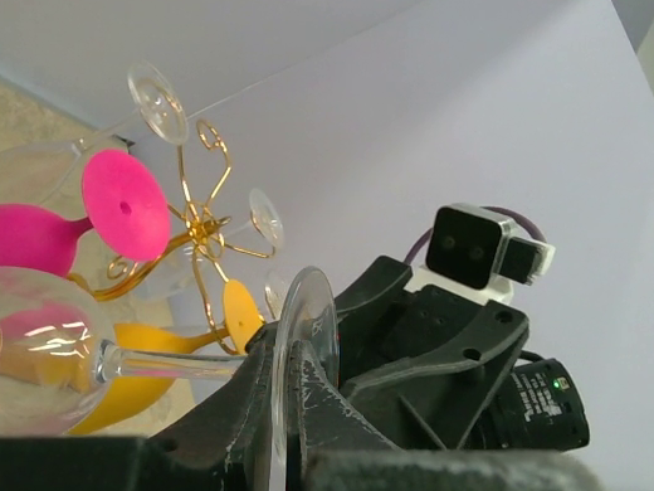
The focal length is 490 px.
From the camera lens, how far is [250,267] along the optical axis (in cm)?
93.8

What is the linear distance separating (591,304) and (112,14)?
2.884 ft

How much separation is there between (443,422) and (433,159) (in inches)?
28.85

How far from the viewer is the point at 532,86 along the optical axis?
2.806 ft

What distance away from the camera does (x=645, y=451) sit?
79.9cm

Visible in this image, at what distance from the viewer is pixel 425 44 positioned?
913 mm

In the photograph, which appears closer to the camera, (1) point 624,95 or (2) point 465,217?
(2) point 465,217

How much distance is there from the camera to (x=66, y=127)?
0.827m

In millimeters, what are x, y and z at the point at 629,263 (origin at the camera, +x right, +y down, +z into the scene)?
(498, 31, 814)

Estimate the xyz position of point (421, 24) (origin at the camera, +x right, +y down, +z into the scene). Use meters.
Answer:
(0.174, -0.405, 0.920)

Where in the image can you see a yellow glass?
(133, 395)

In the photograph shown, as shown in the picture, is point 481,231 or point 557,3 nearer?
point 481,231

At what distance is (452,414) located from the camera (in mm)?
206

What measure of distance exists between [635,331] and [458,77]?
20.72 inches

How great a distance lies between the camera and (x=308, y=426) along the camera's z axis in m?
0.081

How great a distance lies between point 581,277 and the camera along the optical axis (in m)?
0.827

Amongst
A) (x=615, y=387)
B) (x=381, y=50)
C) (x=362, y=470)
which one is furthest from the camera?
(x=381, y=50)

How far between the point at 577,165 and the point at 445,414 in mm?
755
